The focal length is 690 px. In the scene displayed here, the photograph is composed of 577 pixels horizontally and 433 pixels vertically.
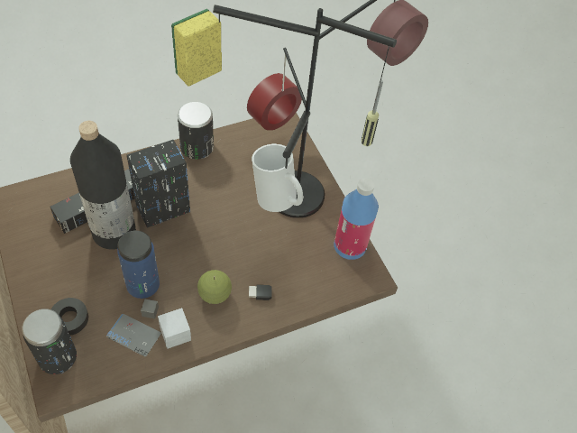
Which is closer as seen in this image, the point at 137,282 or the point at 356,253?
the point at 137,282

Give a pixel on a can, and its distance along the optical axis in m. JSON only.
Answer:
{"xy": [196, 130], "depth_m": 1.437}

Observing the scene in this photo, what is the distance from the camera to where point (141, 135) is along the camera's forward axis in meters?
2.338

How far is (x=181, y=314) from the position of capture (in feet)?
4.111

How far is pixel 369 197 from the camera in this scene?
126.3 cm

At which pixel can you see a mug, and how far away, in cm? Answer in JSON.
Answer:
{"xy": [275, 182], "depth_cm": 118.7}

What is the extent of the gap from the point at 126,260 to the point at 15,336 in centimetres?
35.0

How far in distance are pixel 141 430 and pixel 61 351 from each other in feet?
2.267

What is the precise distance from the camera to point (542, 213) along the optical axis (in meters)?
2.263

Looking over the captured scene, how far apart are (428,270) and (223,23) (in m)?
1.278

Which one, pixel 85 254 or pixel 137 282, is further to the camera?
pixel 85 254

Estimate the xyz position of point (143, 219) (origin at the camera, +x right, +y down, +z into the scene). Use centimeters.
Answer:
(-29.5, 0.6, 140.9)

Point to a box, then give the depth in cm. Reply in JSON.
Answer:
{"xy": [160, 182], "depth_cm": 131.4}

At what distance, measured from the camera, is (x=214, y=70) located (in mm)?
1163

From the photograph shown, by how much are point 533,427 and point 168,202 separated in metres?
1.166

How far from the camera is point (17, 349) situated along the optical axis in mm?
1342

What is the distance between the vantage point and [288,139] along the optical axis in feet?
5.152

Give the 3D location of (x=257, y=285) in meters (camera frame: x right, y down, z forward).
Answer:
(-0.060, 0.133, 1.333)

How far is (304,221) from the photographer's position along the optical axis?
4.738 ft

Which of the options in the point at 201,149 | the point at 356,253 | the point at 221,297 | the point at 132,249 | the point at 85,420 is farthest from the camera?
the point at 85,420
